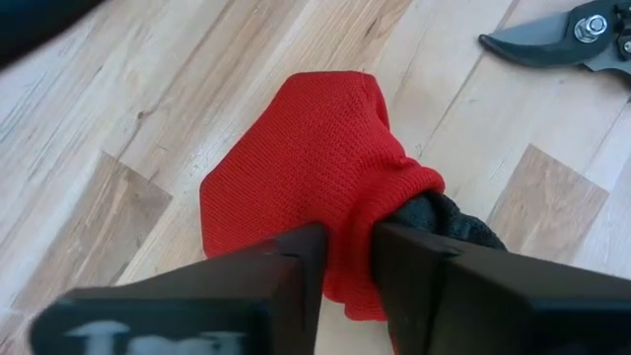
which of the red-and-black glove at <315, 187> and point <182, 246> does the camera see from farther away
Point <182, 246> is further.
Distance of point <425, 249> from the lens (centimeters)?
Point <425, 249> sits about 6.5 cm away.
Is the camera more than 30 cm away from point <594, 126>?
Nope.
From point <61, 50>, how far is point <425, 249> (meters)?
Approximately 0.186 m.
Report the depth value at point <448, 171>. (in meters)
Maybe 0.155 m.
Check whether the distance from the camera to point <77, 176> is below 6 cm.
Nope.
